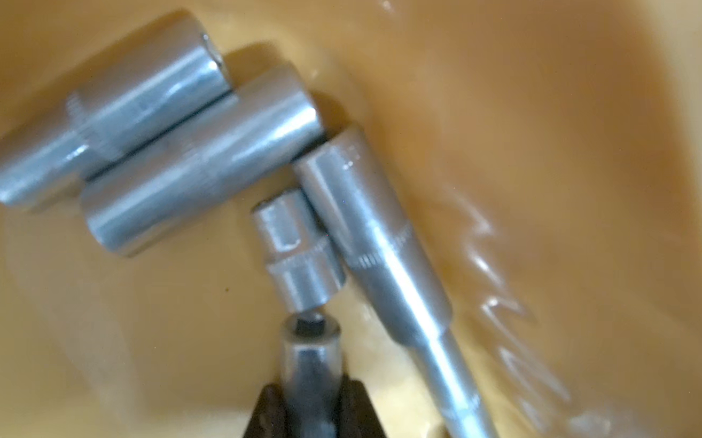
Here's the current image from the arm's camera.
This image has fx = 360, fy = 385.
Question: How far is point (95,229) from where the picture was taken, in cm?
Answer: 6.8 cm

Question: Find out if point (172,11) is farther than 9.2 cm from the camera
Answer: nope

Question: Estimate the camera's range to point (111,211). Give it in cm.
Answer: 6.8 cm

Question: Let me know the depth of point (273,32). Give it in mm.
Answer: 70 mm

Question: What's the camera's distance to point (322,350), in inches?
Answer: 3.2 in

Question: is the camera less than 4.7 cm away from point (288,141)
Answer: nope

